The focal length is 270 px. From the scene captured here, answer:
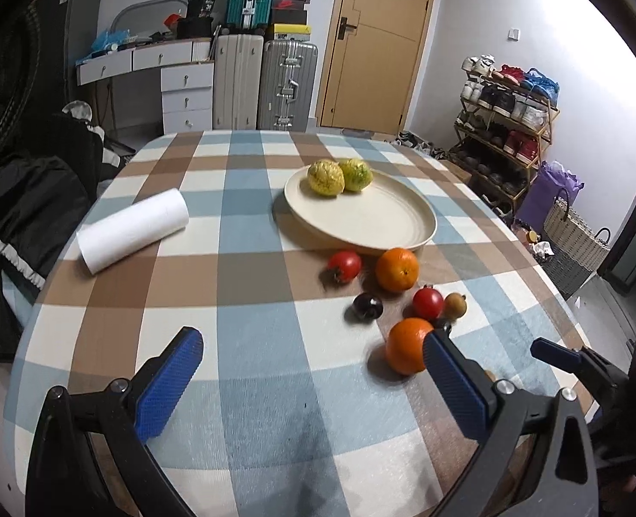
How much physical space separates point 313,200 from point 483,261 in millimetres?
268

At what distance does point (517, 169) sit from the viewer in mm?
1350

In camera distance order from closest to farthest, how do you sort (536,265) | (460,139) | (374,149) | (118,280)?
(118,280)
(536,265)
(374,149)
(460,139)

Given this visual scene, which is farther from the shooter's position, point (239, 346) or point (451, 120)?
point (451, 120)

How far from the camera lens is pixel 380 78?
2.10 metres

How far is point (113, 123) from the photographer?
1.37 m

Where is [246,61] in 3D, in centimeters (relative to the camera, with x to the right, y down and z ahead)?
(-44.4, -123.6, 127.4)

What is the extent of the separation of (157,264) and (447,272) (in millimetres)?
344

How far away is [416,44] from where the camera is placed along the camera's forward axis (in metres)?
1.86

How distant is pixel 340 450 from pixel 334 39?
2614 mm

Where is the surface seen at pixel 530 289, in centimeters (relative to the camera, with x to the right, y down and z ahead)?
(33.0, 5.0, 31.1)

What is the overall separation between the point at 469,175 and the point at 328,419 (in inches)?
74.22

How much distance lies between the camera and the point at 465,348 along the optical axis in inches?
9.02

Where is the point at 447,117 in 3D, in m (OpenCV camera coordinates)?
(1.253, -1.334, 2.049)

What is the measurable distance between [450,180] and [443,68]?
7.774 ft

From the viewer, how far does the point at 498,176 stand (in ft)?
4.67

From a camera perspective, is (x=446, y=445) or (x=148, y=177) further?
(x=148, y=177)

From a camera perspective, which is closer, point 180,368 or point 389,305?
point 180,368

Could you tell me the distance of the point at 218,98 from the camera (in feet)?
4.62

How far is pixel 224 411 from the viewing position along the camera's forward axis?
0.546 ft

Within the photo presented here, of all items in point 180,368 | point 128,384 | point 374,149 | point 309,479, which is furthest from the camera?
point 374,149

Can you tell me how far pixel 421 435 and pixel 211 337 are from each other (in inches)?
7.70

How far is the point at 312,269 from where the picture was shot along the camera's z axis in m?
0.28
